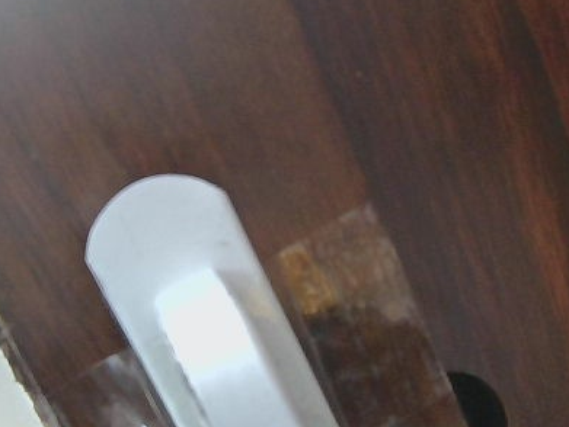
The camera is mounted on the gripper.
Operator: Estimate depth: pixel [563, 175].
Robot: 18.6 centimeters.
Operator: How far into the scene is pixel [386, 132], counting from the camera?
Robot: 17.5 centimeters.
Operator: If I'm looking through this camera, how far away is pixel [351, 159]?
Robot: 17.4 centimeters.
